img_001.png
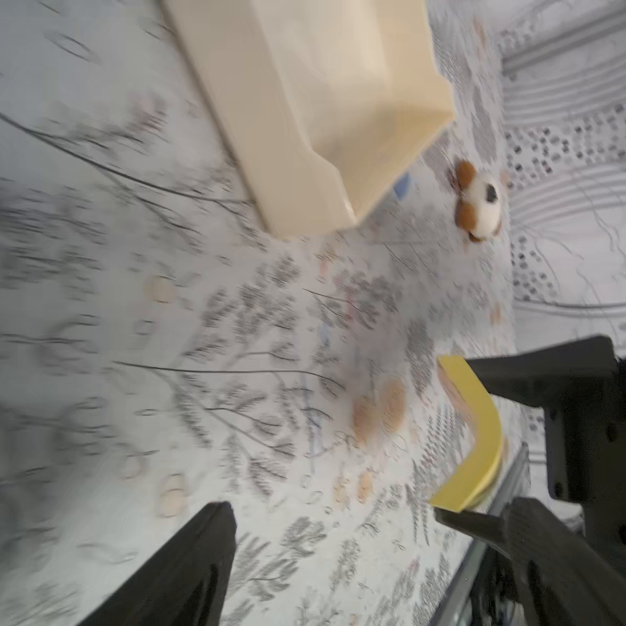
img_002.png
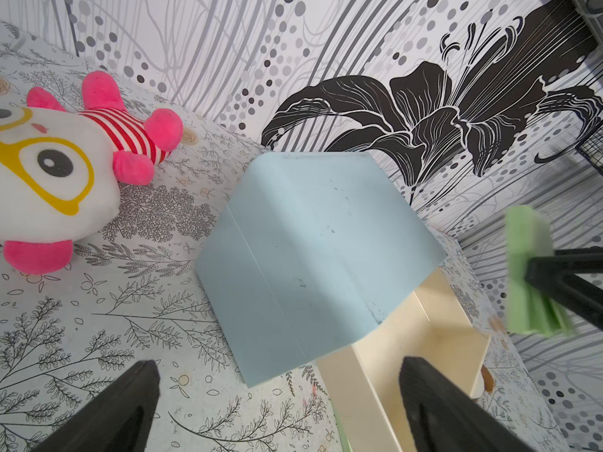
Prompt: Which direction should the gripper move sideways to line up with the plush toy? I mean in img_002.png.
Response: left

